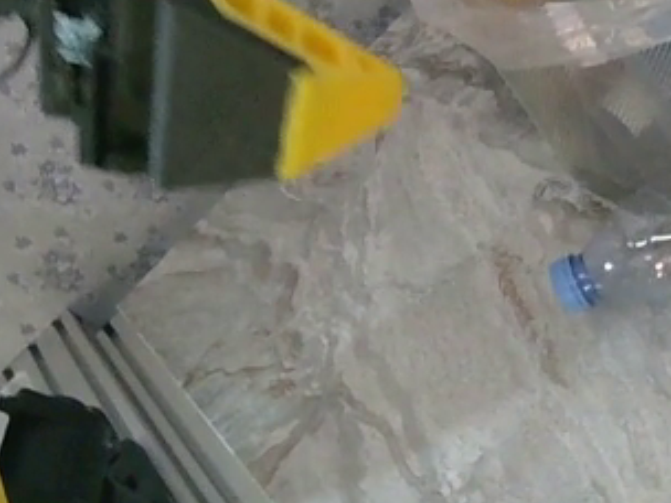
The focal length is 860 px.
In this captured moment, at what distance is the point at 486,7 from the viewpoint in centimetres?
41.5

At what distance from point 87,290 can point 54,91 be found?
637 mm

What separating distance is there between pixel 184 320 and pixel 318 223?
0.137m

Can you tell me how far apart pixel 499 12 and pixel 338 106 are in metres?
0.226

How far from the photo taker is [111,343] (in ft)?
2.560

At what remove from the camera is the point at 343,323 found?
0.625m

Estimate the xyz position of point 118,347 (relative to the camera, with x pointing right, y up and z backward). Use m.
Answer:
(-0.184, -0.080, -0.774)

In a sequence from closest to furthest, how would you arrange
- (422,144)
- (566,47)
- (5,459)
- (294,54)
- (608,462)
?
(294,54) < (566,47) < (608,462) < (5,459) < (422,144)

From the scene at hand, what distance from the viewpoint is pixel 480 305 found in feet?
1.848

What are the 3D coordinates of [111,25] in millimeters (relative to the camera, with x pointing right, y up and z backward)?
(-54, 55, -209)

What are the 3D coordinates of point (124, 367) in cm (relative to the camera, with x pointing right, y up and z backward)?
(-17.2, -9.4, -74.6)

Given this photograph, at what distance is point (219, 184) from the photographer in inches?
9.08

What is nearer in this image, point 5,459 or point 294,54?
point 294,54

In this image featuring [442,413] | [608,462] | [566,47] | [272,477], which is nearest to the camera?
[566,47]

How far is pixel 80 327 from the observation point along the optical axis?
32.29 inches

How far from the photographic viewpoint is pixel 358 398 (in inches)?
22.64

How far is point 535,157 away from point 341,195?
0.574 feet

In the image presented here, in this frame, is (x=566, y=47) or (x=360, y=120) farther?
(x=566, y=47)

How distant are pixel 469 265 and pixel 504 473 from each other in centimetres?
15.4

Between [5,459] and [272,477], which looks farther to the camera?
[272,477]

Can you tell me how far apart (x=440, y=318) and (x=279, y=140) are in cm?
37.3

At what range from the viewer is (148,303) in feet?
2.547

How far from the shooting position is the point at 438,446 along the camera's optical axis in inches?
20.39
